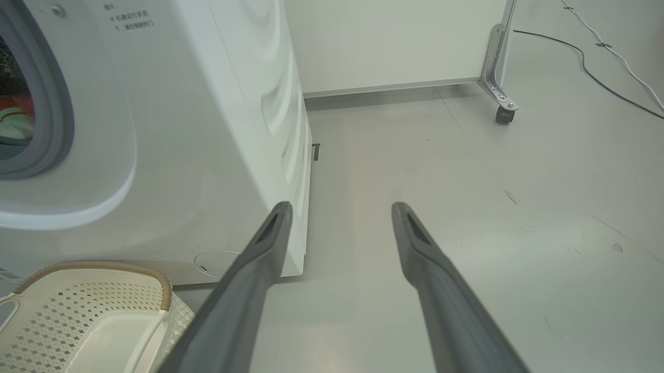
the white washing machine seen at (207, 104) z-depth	22.3 centimeters.
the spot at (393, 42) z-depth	73.8 centimeters.
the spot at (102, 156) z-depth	27.8 centimeters.
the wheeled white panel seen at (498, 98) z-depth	75.7 centimeters.
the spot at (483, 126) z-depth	76.1 centimeters.
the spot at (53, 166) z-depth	28.7 centimeters.
